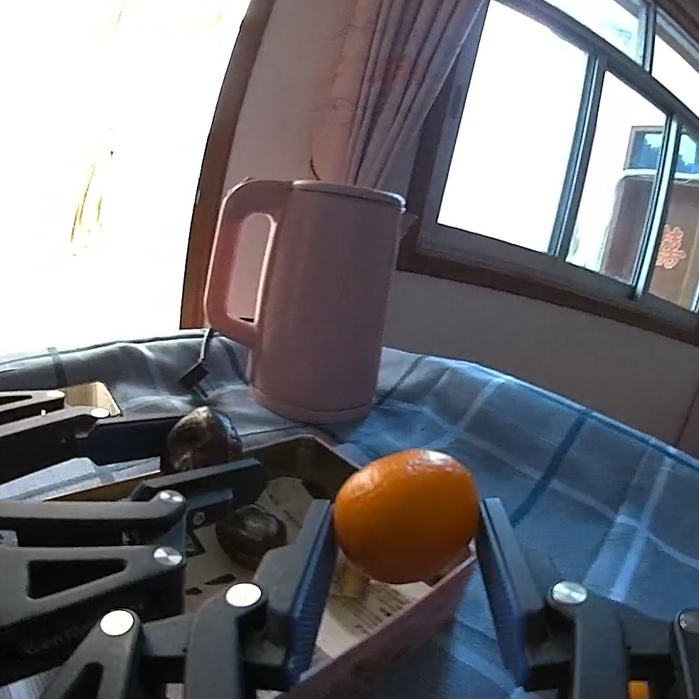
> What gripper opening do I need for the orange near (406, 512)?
37 millimeters
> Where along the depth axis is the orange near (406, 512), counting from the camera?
100 millimeters
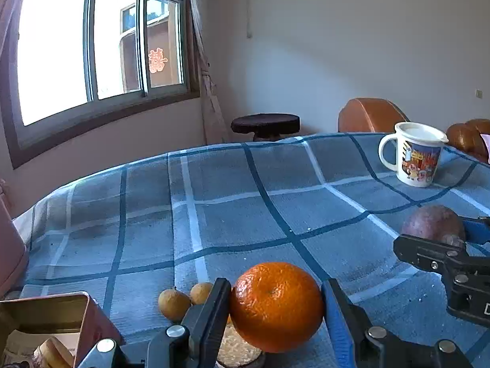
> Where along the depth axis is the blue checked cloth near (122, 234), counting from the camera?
273 millimeters
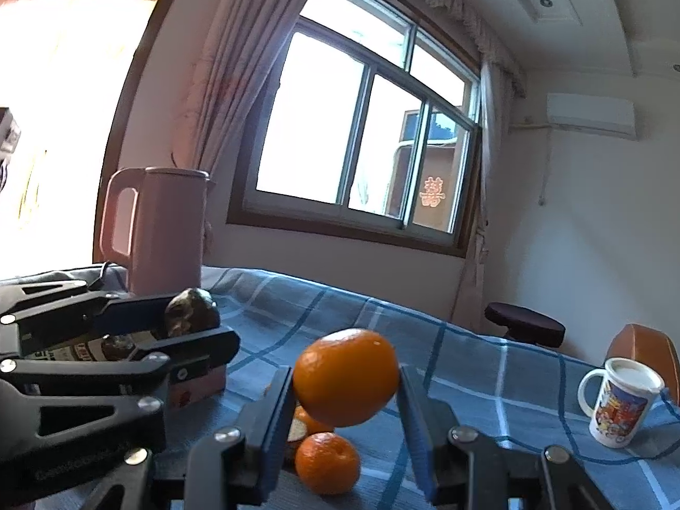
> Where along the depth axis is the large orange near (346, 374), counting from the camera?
100 millimeters
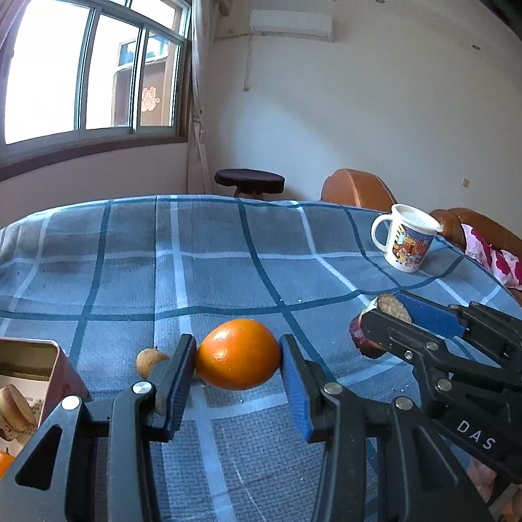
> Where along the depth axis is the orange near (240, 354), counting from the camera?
100 millimeters
